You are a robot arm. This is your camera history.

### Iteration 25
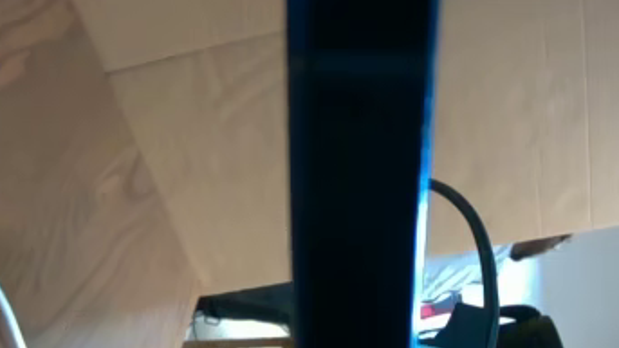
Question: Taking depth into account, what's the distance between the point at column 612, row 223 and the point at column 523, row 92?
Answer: 0.273 m.

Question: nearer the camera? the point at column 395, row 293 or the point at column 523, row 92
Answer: The point at column 395, row 293.

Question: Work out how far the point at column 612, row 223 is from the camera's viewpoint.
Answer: 0.893 m.


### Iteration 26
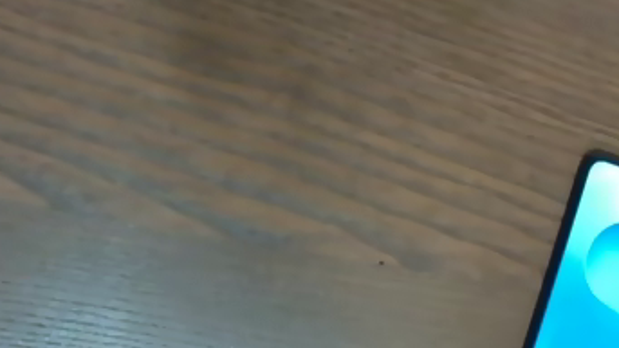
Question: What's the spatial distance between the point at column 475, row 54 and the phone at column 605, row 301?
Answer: 0.148 m.

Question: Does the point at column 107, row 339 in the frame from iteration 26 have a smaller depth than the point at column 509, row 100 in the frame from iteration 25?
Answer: Yes.

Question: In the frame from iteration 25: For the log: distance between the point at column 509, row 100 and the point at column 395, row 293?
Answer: 0.823 m.

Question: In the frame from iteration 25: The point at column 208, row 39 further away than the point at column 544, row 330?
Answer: Yes.

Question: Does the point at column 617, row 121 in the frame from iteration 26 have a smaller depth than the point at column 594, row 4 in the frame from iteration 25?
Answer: Yes.

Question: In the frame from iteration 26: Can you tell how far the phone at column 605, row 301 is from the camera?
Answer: 0.297 m.

